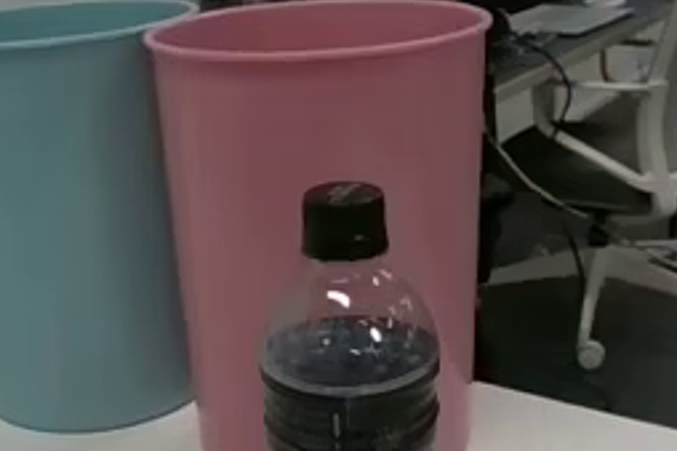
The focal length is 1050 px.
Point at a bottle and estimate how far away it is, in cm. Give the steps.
Position in the image: (350, 377)
Edge pixels: (267, 416), (435, 416)
Apparent size = 435 − 267 = 168 px
Actual size ≈ 6.3 cm
Depth = focal length × actual size / apparent size = 1050 × 6.3 / 168 = 39.4 cm
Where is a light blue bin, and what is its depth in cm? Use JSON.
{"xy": [49, 156], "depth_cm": 53.3}
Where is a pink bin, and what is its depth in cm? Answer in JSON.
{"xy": [243, 116], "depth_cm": 44.8}
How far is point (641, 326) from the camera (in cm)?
257.6
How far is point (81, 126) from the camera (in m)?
0.529
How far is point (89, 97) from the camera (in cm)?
52.5
